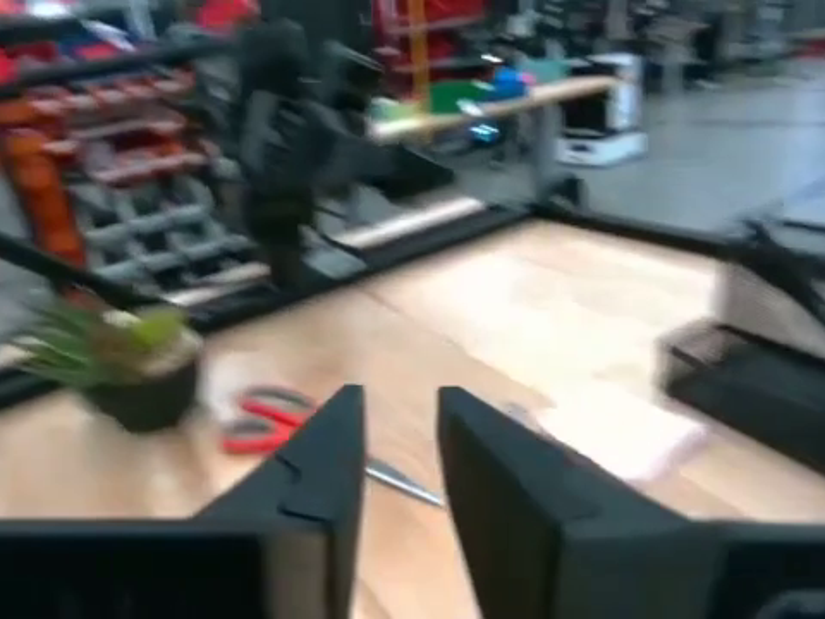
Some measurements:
Q: lateral offset of the scissors at (267, 420) from the end effector's fingertips. Report lengths in millimeters. Return JSON. Count right as positive.
=> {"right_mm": -73}
How far is the fingertip position from the organizer at (808, 387), in millimeters? Return JSON.
=> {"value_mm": 357}
Approach-axis distance from fingertips to the scissors at (267, 420), please. Report lengths in millimeters. Return JSON.
=> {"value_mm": 273}
From the hand camera, give the scissors at (267, 420)'s vertical offset from the gripper centerline. Report lengths in millimeters. Return JSON. Positive means up.
=> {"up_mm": -172}
